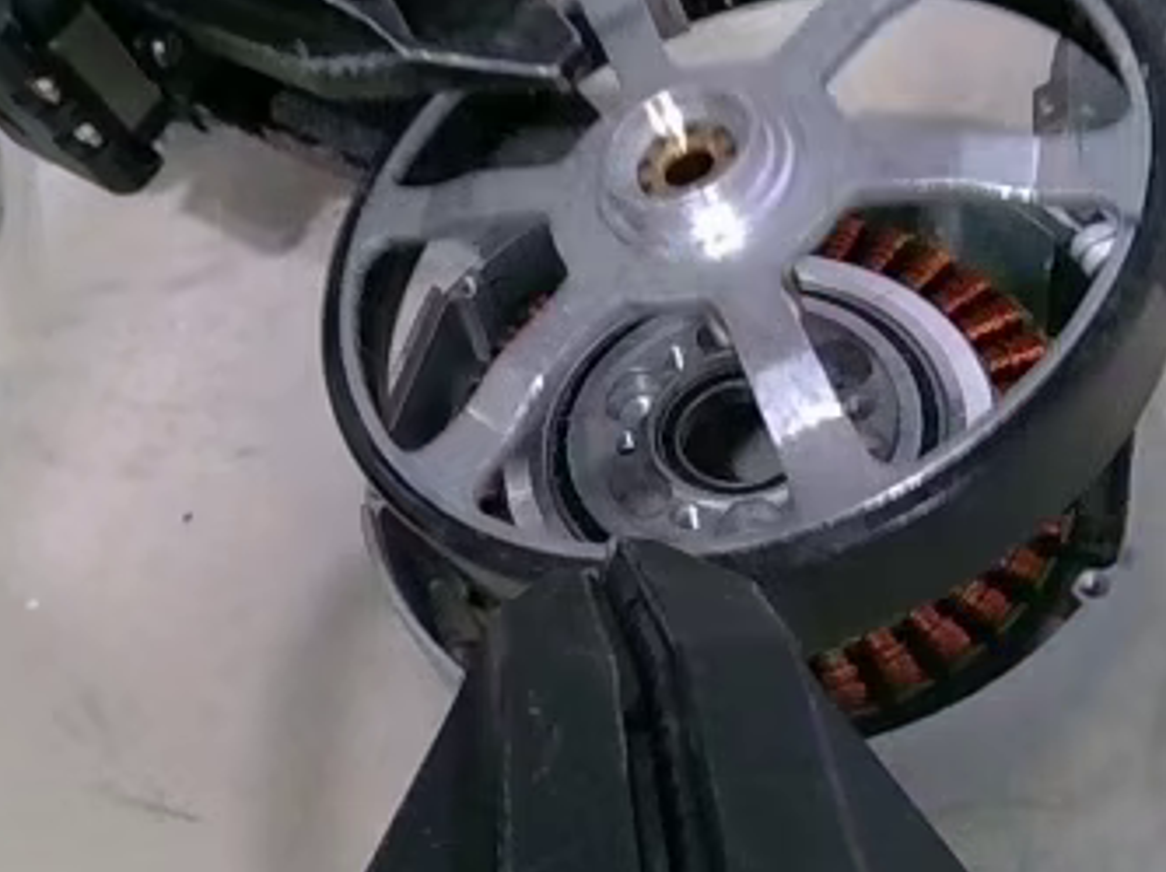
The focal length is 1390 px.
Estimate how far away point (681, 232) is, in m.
0.132
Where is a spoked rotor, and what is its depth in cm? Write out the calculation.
Pixel: (737, 313)
Opposite edges: (352, 216), (1163, 354)
Span in the image = sqrt((1163 - 352)**2 + (354 - 216)**2) = 823 px
True span ~ 7.8 cm
Depth = focal length * true span / span in the image = 1390 * 7.8 / 823 = 13.2 cm
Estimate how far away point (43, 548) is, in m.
0.214
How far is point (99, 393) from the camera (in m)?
0.226
